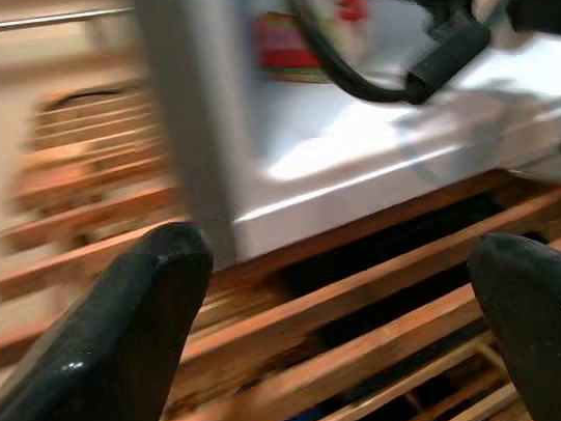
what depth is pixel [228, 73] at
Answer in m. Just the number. 0.156
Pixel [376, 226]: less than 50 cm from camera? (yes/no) yes
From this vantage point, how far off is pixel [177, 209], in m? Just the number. 0.175
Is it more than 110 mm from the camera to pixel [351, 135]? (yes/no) yes
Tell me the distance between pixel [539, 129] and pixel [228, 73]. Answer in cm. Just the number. 18.3
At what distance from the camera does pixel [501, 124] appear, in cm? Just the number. 21.5
